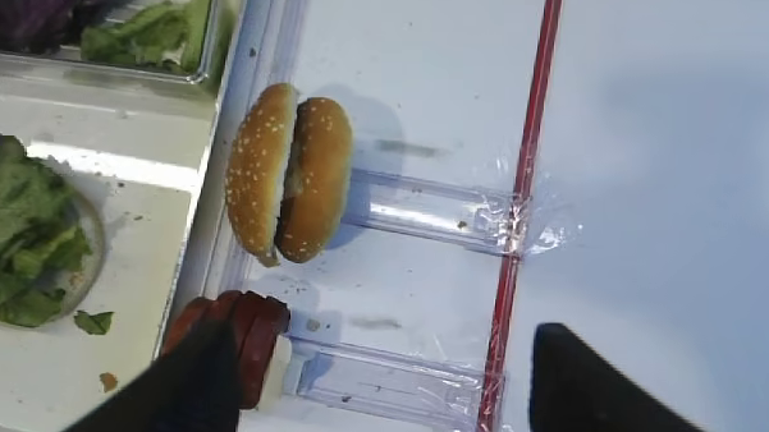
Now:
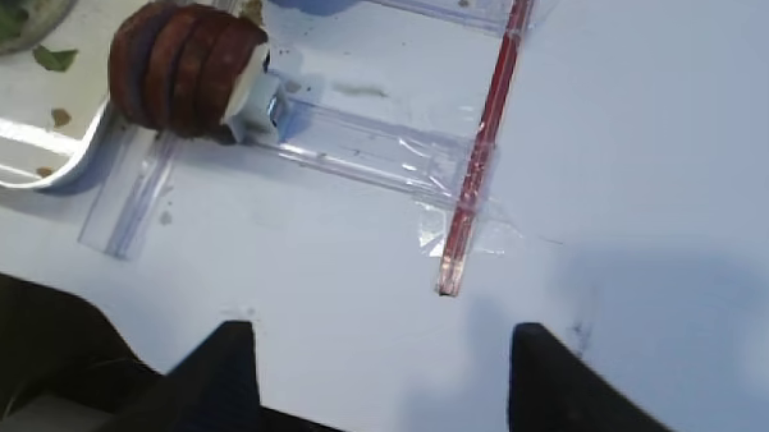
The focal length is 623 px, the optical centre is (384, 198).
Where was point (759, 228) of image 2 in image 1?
out of view
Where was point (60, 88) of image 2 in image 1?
[103, 350]
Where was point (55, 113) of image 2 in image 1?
[103, 377]
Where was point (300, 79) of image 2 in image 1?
[318, 317]
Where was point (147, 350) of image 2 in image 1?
out of view
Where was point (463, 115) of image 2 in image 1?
[472, 337]
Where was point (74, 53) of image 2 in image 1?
[111, 314]
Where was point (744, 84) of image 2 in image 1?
[735, 288]
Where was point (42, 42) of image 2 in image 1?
[80, 307]
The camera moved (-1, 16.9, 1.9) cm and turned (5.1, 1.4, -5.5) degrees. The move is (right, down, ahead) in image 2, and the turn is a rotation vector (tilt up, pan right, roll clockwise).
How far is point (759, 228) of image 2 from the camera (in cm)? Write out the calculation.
Match in image 1: out of view, so can't triangulate
Depth by eye ≈ 32.8 cm
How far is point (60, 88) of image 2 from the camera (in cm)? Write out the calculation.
Match in image 1: (103, 350)
Lens distortion: small
Corrected for the turn = (103, 350) rotated by (-5.1, -1.4, 5.5) degrees = (61, 383)
Disparity in y = 383 − 88 = 295 px
Pixels from centre = 383 − 198 = 185 px
Depth = (focal length × move down − pixels from centre × move ahead) / disparity = (623 × 16.9 − 185 × 1.9) / 295 = (10528.7 − 351.5) / 295 = 10177.2 / 295 = 34.5 cm
